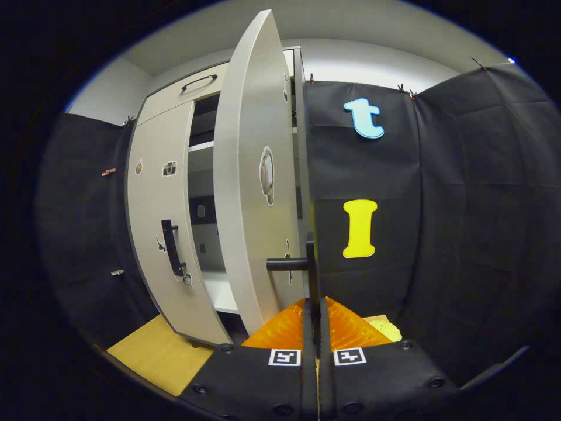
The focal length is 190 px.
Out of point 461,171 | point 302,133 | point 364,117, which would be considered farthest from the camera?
point 364,117

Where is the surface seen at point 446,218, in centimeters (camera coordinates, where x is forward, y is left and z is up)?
(60.1, -74.9, -3.9)

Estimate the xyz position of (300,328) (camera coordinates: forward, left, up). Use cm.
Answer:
(8.6, -0.8, -7.6)

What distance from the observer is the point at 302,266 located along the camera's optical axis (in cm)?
11.1

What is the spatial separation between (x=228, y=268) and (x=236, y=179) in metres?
0.050

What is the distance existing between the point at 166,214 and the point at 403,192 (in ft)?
3.009

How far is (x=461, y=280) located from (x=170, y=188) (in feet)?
3.633

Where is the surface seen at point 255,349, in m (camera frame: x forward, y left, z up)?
(0.061, 0.015, -0.070)

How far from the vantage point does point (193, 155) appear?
0.455 metres

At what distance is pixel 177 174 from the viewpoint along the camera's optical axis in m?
0.365

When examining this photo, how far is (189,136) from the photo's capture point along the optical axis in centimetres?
36.8

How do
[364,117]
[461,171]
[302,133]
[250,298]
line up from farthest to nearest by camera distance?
1. [364,117]
2. [461,171]
3. [302,133]
4. [250,298]

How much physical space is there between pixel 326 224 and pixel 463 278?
0.711 m

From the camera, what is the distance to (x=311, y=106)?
75.7 centimetres

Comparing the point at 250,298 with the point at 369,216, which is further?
the point at 369,216

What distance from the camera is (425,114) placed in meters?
0.665

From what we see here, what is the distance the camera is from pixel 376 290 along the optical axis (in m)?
0.767

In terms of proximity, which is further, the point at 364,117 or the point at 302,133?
the point at 364,117

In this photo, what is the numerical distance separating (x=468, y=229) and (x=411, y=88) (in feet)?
3.481

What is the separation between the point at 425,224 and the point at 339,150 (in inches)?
23.51

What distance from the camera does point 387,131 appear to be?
735 millimetres

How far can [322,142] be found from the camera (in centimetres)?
75.1

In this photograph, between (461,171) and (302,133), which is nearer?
(302,133)
